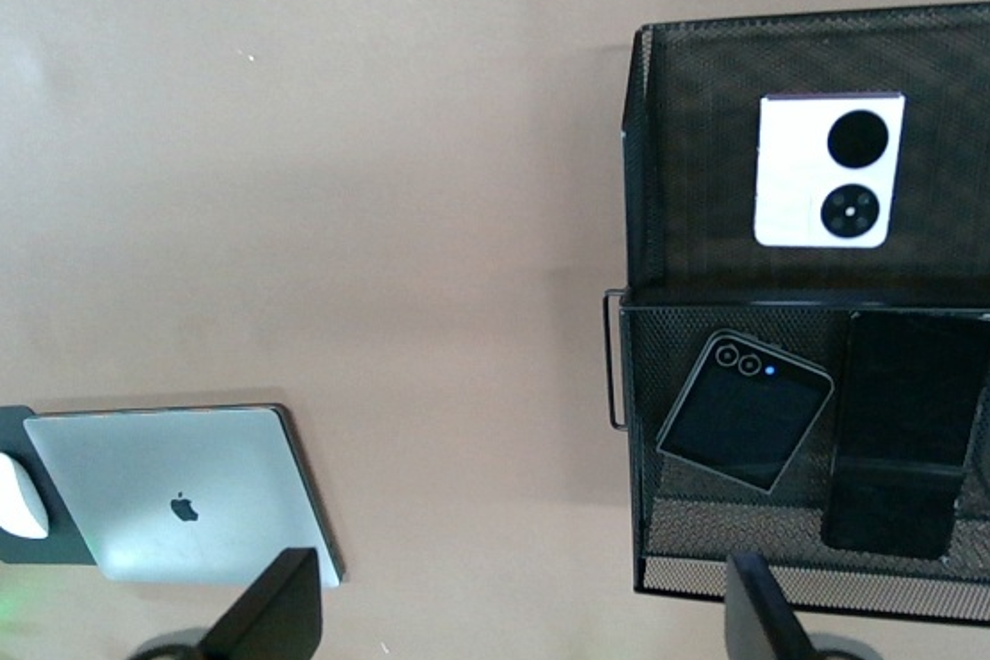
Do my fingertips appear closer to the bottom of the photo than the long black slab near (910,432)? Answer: yes
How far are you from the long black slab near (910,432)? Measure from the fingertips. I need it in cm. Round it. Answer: 29
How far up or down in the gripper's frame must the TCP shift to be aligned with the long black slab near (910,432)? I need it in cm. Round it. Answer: 3 down
